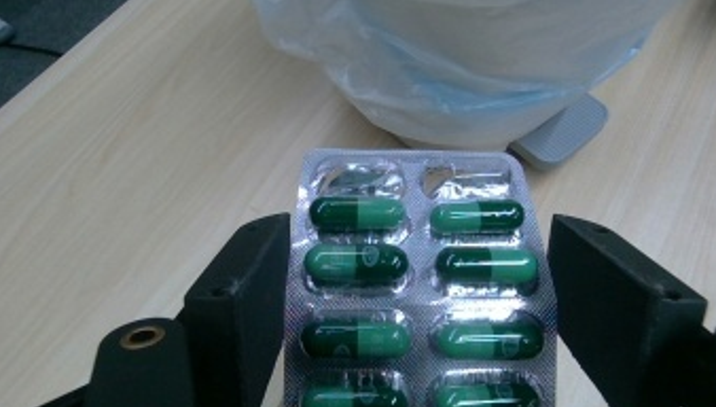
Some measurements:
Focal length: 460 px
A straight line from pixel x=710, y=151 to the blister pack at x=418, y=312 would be 34.8 centimetres long.
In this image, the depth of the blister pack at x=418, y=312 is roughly 8.0 centimetres.
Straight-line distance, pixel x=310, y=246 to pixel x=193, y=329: 2.6 centimetres.
